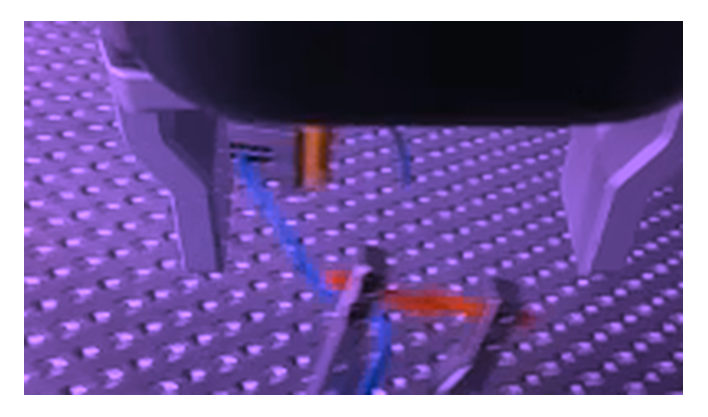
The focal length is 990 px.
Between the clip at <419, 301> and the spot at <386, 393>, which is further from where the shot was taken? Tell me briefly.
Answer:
That would be the spot at <386, 393>.
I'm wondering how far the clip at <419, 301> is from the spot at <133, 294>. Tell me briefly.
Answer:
Around 23.9 cm.
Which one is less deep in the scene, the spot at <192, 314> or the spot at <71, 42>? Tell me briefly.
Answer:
The closer one is the spot at <192, 314>.
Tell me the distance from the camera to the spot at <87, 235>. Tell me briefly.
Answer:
Looks like 41.9 cm.
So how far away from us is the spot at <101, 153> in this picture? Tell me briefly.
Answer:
Roughly 46.6 cm from the viewpoint.
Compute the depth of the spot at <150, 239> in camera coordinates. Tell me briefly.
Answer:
It's roughly 42.6 cm from the lens.
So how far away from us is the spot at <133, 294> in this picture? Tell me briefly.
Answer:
The camera is 39.5 cm from the spot at <133, 294>.
